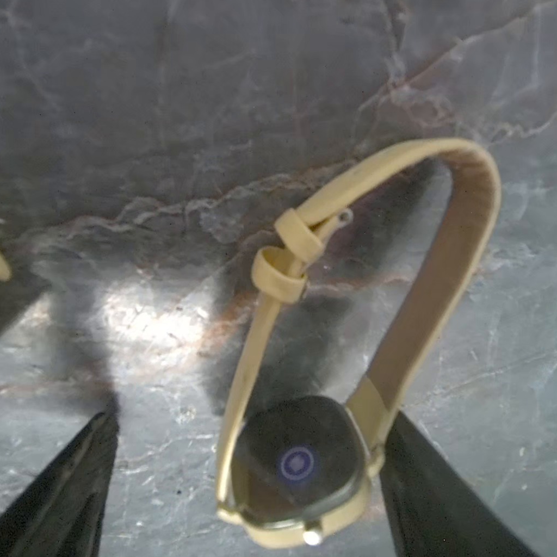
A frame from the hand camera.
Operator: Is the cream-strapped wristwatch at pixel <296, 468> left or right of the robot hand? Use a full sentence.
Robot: Measured against the claw, the cream-strapped wristwatch at pixel <296, 468> lies right.
